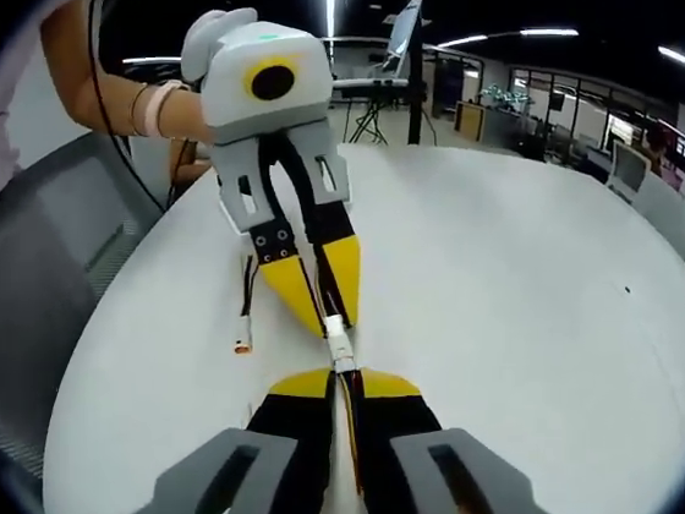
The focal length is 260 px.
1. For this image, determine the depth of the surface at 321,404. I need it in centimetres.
Approximately 8 cm.
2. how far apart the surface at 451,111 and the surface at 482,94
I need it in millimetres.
They're about 962 mm apart.
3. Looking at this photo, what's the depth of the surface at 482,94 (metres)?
The camera is 3.98 m from the surface at 482,94.
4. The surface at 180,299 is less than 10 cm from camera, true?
no
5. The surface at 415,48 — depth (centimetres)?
Around 43 cm.
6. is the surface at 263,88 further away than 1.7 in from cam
yes
